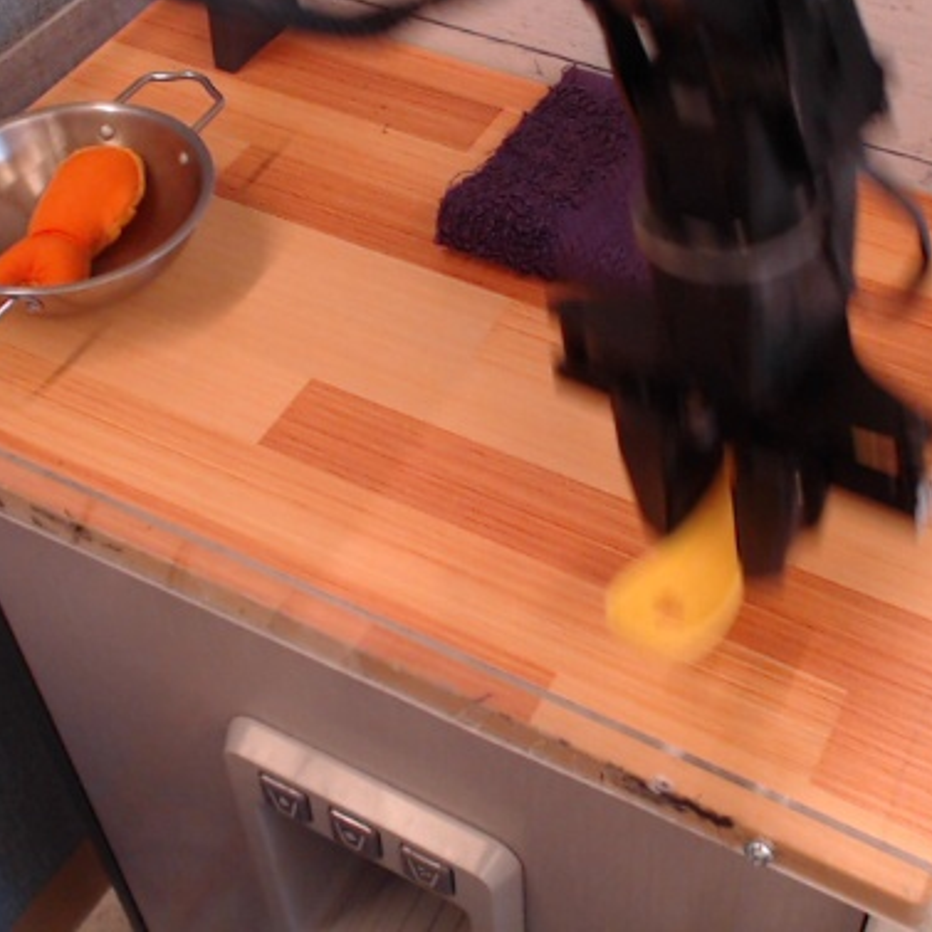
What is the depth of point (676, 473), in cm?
38.3
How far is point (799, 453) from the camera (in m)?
0.35
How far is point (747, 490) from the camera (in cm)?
35.6
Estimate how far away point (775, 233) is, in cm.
31.5
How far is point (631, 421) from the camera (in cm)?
36.9
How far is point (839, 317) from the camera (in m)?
0.36
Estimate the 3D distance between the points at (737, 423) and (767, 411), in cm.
2.3
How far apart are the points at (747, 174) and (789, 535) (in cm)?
10.0
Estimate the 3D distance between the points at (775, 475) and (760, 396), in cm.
2.0
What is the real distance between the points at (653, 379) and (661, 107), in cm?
8.7
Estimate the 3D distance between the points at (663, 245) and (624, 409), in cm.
6.4
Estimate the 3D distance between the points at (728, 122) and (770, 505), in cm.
10.3
